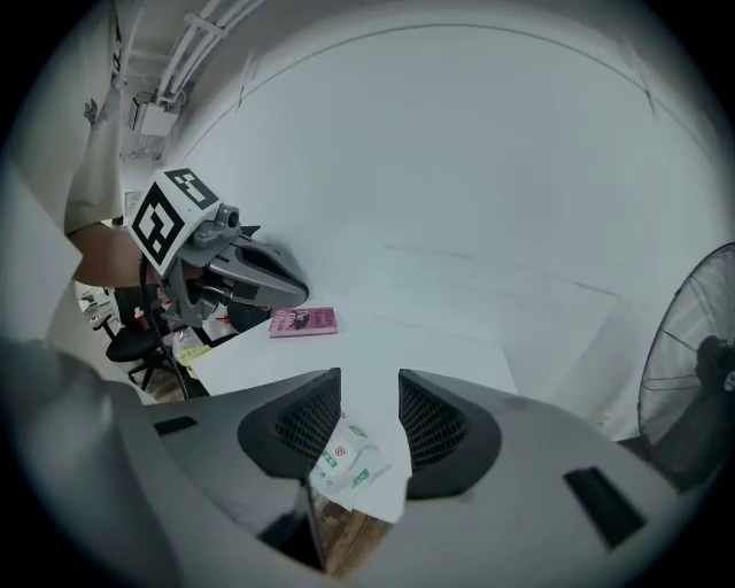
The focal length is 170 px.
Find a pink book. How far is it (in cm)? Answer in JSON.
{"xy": [303, 322], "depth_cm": 65.9}
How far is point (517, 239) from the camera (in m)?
0.48
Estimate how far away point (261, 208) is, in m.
0.91
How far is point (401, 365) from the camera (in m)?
0.51
